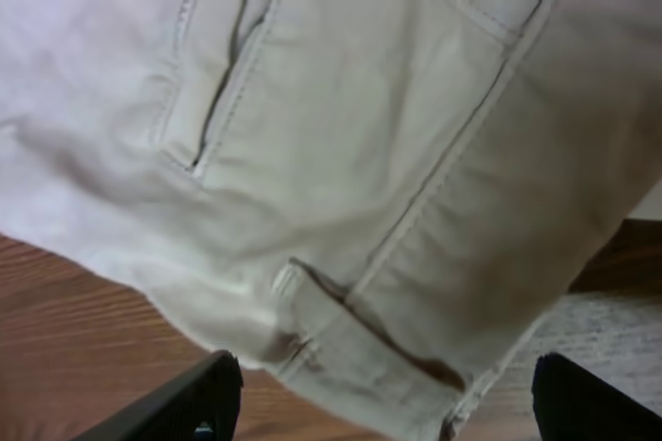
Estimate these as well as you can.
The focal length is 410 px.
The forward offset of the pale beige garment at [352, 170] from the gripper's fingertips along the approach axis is 2.0 cm.
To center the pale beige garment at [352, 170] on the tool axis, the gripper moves 0.8 cm left and 4.3 cm up.
